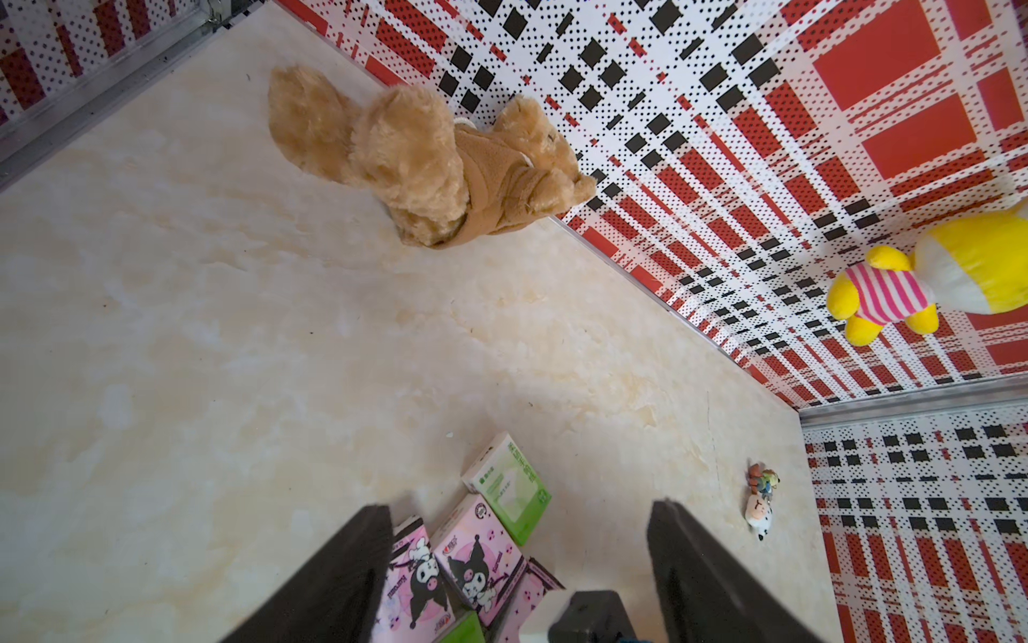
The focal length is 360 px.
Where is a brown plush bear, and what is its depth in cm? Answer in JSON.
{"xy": [462, 184], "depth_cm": 28.9}
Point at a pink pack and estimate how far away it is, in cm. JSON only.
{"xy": [480, 556], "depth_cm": 28.5}
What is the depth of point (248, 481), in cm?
24.1
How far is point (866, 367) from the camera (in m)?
0.708
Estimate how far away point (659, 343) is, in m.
0.588
